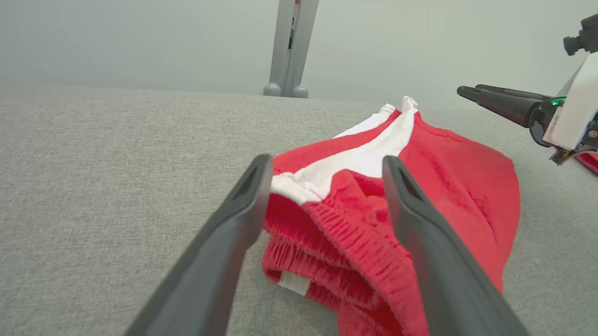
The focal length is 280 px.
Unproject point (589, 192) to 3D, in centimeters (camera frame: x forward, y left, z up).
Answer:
(32.4, -37.9, -3.4)

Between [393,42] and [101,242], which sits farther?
[393,42]

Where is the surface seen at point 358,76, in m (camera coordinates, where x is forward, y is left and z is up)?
(0.670, -0.149, 0.230)

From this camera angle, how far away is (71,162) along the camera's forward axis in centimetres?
20.9

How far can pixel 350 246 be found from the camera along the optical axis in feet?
0.416

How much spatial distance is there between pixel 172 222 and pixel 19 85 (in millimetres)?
258

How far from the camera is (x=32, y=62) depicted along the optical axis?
509mm

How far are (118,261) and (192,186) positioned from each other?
0.220 feet

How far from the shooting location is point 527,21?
65.2cm

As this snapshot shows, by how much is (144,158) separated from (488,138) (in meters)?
0.424

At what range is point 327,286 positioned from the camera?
15.1 cm

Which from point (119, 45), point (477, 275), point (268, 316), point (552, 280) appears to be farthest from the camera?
point (119, 45)

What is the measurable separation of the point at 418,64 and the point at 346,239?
27.11 inches

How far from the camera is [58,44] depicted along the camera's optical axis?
0.498m

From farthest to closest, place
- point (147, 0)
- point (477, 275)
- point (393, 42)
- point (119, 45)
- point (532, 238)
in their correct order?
point (393, 42)
point (119, 45)
point (147, 0)
point (532, 238)
point (477, 275)

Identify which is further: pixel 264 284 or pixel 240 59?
pixel 240 59

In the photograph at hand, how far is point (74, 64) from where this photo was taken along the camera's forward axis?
52.7cm

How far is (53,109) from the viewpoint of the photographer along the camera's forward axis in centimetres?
25.6

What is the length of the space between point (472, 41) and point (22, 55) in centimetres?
98.4

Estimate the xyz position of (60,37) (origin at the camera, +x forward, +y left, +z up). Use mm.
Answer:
(489, 433, 237)

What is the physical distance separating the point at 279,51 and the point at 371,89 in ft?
0.869

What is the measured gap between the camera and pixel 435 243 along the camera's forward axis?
0.229 feet

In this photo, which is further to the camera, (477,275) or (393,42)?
(393,42)
